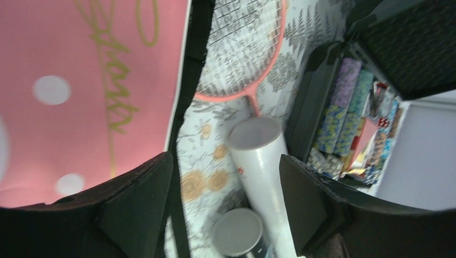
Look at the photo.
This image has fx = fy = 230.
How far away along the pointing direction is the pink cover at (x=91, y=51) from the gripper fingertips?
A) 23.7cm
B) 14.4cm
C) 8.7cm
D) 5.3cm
D)
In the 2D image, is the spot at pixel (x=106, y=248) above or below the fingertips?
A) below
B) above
A)
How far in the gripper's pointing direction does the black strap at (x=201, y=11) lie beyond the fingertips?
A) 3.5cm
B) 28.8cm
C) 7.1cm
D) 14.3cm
D)
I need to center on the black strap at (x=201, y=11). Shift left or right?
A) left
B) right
A)
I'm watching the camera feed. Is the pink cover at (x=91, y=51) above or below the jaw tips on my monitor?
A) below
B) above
B)
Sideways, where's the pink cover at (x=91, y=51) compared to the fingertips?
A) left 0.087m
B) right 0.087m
A)
